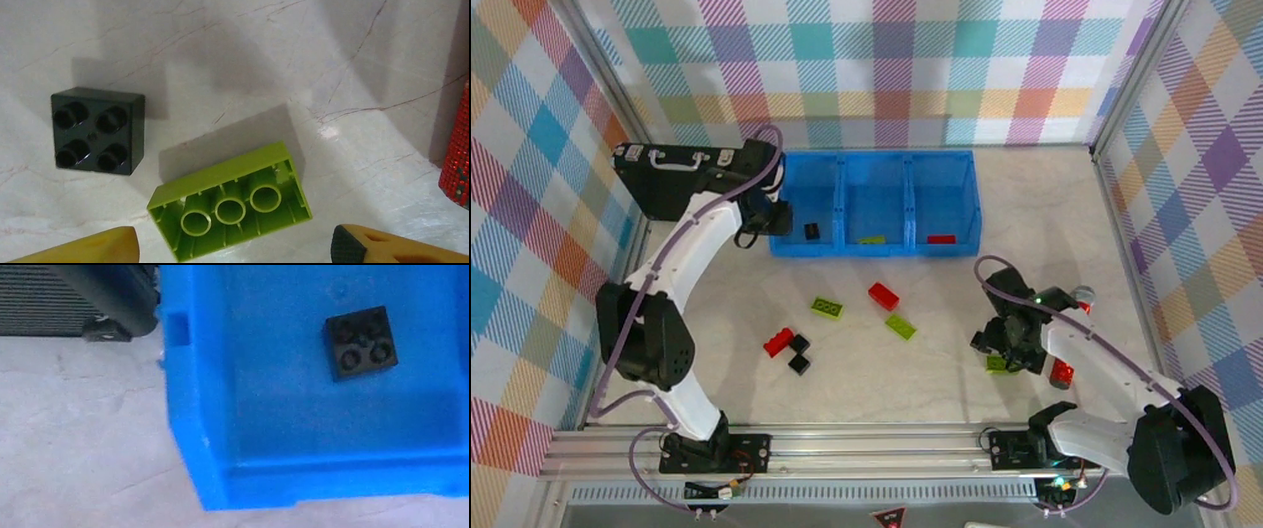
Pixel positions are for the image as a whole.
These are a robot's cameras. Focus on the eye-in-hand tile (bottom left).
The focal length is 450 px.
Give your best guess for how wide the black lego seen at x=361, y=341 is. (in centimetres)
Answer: 3.2 cm
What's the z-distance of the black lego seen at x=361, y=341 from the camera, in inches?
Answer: 9.1 in
